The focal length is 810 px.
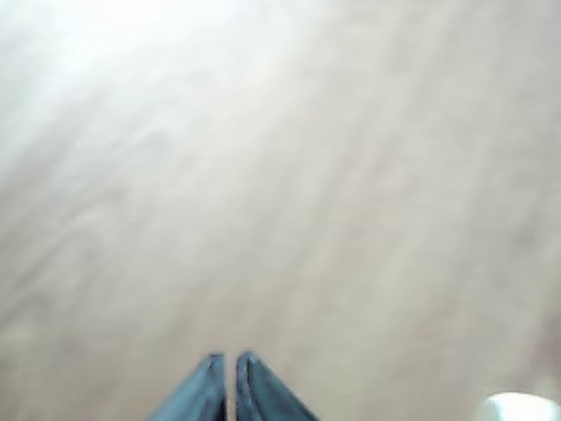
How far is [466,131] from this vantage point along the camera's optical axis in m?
0.406

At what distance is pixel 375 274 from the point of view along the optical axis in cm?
35.9

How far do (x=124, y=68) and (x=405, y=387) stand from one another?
8.39 inches

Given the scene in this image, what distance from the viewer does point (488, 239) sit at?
1.220ft

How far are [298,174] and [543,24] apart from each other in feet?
0.541

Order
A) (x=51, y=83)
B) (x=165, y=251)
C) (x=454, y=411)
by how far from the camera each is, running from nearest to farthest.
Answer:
(x=454, y=411) → (x=165, y=251) → (x=51, y=83)

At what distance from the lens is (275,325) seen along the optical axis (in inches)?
13.49

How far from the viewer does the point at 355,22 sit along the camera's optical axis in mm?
445

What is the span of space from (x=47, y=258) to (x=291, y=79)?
15.5 cm

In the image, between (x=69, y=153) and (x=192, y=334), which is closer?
(x=192, y=334)

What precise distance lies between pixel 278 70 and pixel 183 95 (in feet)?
0.169

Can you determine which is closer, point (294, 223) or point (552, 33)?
point (294, 223)

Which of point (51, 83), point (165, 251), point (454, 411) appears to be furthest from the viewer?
point (51, 83)

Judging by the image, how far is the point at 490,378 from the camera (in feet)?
1.100

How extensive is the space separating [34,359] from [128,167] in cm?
10.3

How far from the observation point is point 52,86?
1.344ft

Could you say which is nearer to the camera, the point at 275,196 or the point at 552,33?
the point at 275,196

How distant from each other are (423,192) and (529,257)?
0.173ft

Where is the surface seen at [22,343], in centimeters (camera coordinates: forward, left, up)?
(33.1, 10.7, -5.5)

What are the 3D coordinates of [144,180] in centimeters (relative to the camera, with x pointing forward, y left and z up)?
(38.0, 6.4, 1.4)

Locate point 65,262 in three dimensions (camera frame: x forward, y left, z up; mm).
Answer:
(353, 95, -23)

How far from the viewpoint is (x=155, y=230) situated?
36.5 centimetres

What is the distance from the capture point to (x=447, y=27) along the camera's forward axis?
445 millimetres
